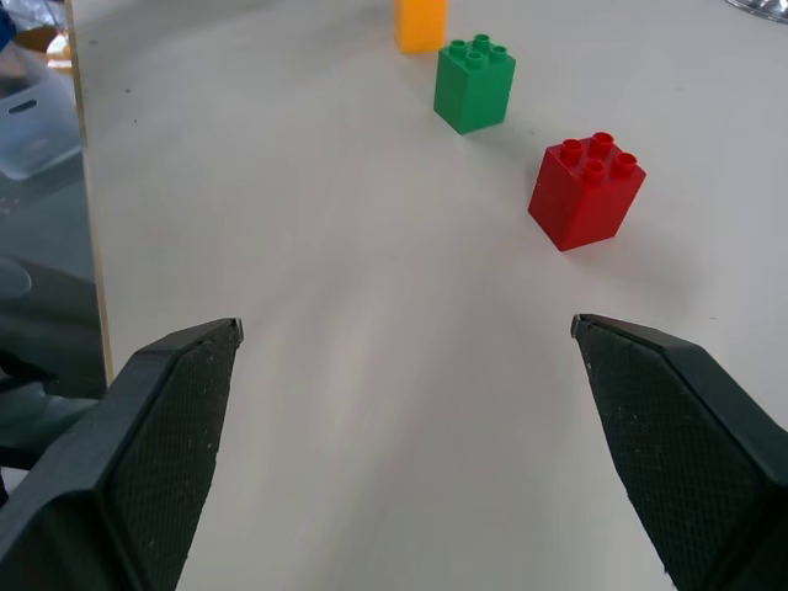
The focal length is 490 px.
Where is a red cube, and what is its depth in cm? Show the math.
Pixel: (589, 188)
Endpoints: (554, 243), (610, 135)
Span in pixels = √((610 - 554)² + (243 - 135)²) = 122 px
Actual span ≈ 5.3 cm
Depth = focal length × actual span / span in pixels = 490 × 5.3 / 122 = 21.3 cm
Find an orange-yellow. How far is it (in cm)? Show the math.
Pixel: (421, 24)
Endpoints: (394, 27), (445, 27)
Span in pixels = 445 - 394 = 51 px
Actual span ≈ 3.5 cm
Depth = focal length × actual span / span in pixels = 490 × 3.5 / 51 = 33.6 cm
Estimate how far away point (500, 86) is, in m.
0.272
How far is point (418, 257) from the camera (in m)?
0.224
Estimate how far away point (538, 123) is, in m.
0.292
